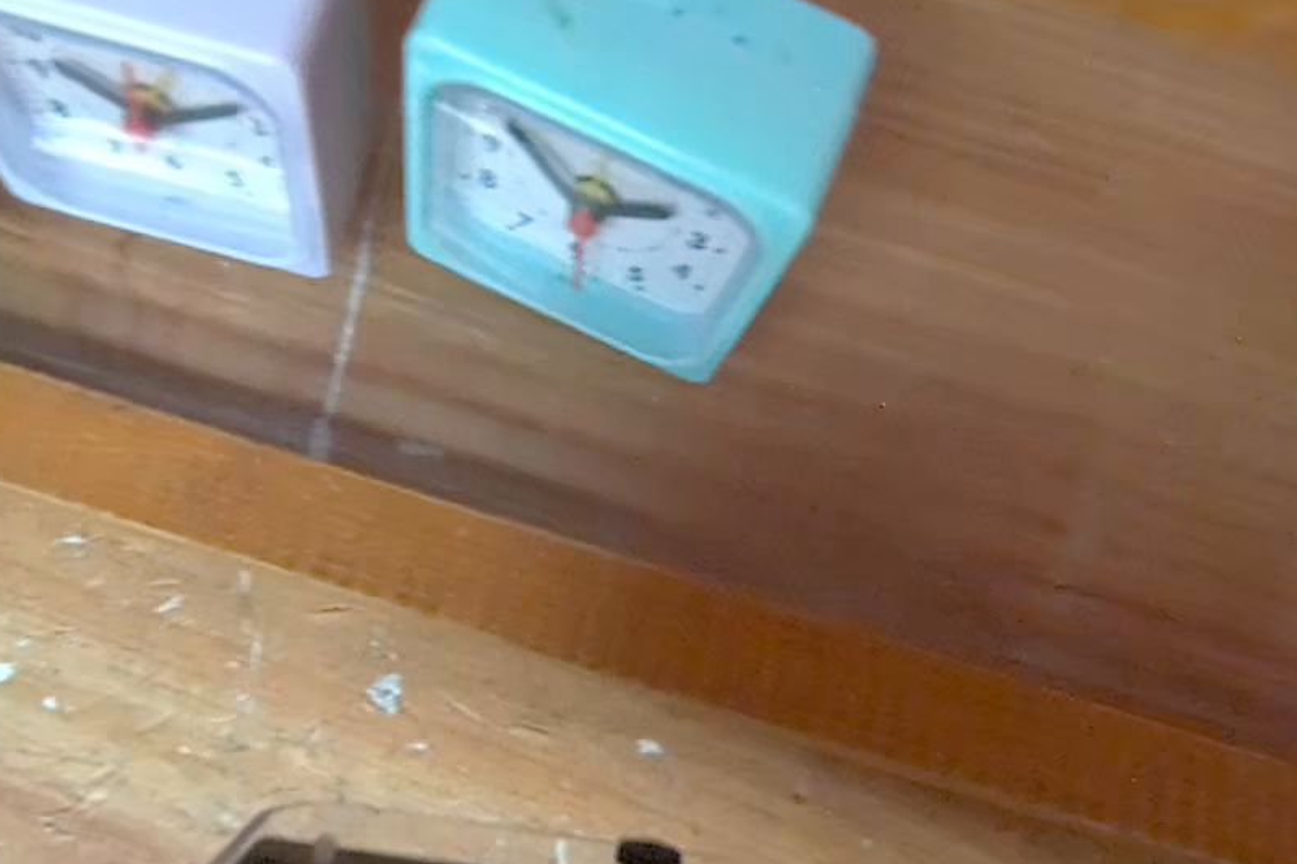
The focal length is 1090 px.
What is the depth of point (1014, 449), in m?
0.221
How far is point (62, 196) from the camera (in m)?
0.193
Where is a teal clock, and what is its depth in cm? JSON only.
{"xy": [628, 91], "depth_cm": 14.6}
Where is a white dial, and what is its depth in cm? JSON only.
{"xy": [143, 119], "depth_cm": 16.4}
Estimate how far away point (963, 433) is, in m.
0.221
